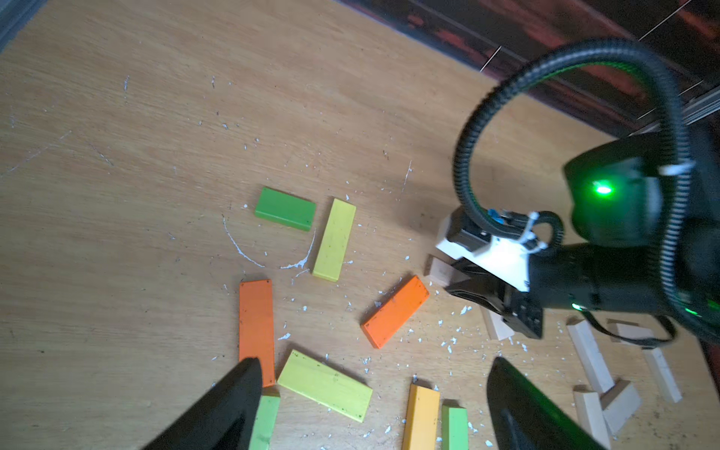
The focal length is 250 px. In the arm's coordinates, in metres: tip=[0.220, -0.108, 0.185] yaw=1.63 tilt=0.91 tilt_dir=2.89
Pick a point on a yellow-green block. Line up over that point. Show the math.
Yellow-green block: at (308, 377)
Spot straight below the gripper: (302, 348)
Error right in the image ≈ 0.006 m
Error up in the image ≈ -0.022 m
Image right, in the arm's axes = (cos(yaw), sin(yaw)) = (cos(1.63), sin(1.63)) = (-0.059, 0.998)
Image up, in the arm's axes = (-sin(yaw), cos(yaw)) = (-0.998, -0.059)
Move = error right × image right + error up × image up = 0.006 × (-0.059, 0.998) + (-0.022) × (-0.998, -0.059) = (0.022, 0.007) m
Target = tip + move = (0.220, -0.108) + (0.022, 0.007) = (0.242, -0.101) m
Length of the move = √(0.022² + 0.007²) = 0.023 m
Lined up before moving (within 0.02 m)? 0.023 ≥ 0.02, so no
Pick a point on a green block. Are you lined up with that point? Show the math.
Green block: at (281, 208)
Spot straight below the gripper: (302, 348)
Error right in the image ≈ -0.036 m
Error up in the image ≈ 0.132 m
Image right, in the arm's axes = (cos(yaw), sin(yaw)) = (cos(1.63), sin(1.63)) = (-0.059, 0.998)
Image up, in the arm's axes = (-sin(yaw), cos(yaw)) = (-0.998, -0.059)
Move = error right × image right + error up × image up = -0.036 × (-0.059, 0.998) + 0.132 × (-0.998, -0.059) = (-0.130, -0.044) m
Target = tip + move = (0.220, -0.108) + (-0.130, -0.044) = (0.090, -0.152) m
Length of the move = √((-0.130)² + (-0.044)²) = 0.137 m
Lined up (within 0.02 m)? 0.137 ≥ 0.02, so no
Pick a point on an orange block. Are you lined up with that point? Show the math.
Orange block: at (401, 306)
Spot straight below the gripper: (302, 348)
Error right in the image ≈ 0.105 m
Error up in the image ≈ 0.040 m
Image right, in the arm's axes = (cos(yaw), sin(yaw)) = (cos(1.63), sin(1.63)) = (-0.059, 0.998)
Image up, in the arm's axes = (-sin(yaw), cos(yaw)) = (-0.998, -0.059)
Move = error right × image right + error up × image up = 0.105 × (-0.059, 0.998) + 0.040 × (-0.998, -0.059) = (-0.046, 0.102) m
Target = tip + move = (0.220, -0.108) + (-0.046, 0.102) = (0.174, -0.006) m
Length of the move = √((-0.046)² + 0.102²) = 0.112 m
Lined up (within 0.02 m)? 0.112 ≥ 0.02, so no
